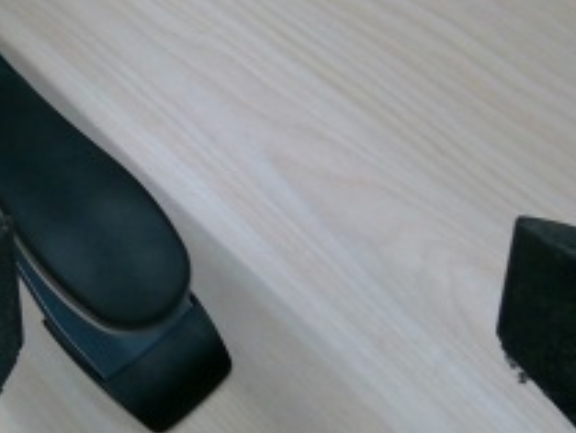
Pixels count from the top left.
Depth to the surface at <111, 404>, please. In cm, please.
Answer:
21.6 centimeters.
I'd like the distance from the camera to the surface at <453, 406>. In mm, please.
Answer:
233 millimeters.
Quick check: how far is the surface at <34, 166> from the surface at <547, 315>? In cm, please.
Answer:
12.7 centimeters.
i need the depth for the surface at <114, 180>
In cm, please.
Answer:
15.7 centimeters.
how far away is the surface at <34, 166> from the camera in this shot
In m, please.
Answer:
0.157 meters.
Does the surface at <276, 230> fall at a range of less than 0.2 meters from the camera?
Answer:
No.
